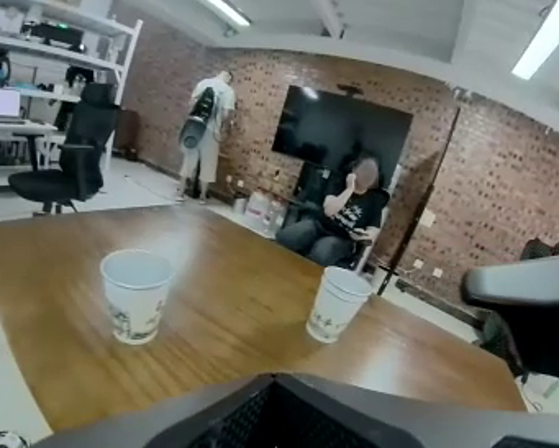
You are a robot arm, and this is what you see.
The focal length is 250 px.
please estimate depth for the spot at column 449, row 138
[A] 1.47 m [B] 0.91 m [C] 0.57 m [D] 0.35 m
-> A
Camera distance of the spot at column 161, row 104?
[A] 2.60 m [B] 7.11 m [C] 4.30 m
-> C
Tell me how far into the scene the spot at column 104, row 74 sits, measured from the camera.
[A] 4.16 m [B] 2.51 m [C] 1.51 m [D] 0.91 m
-> B
